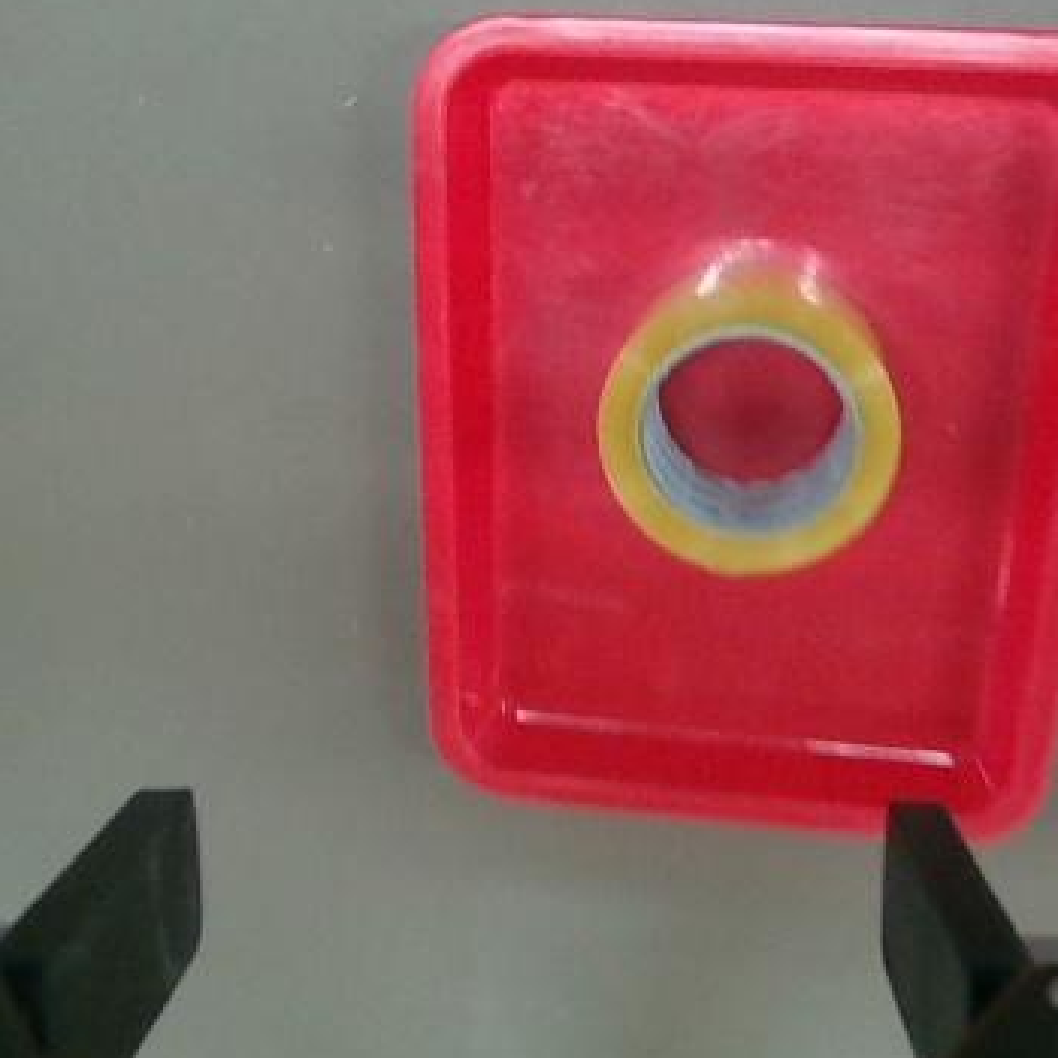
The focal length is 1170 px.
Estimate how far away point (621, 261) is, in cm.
46.9
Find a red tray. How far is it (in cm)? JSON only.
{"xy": [941, 176], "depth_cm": 44.1}
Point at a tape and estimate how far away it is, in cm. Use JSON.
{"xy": [781, 524], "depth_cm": 44.6}
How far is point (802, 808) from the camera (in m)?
0.503
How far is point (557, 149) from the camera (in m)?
0.458
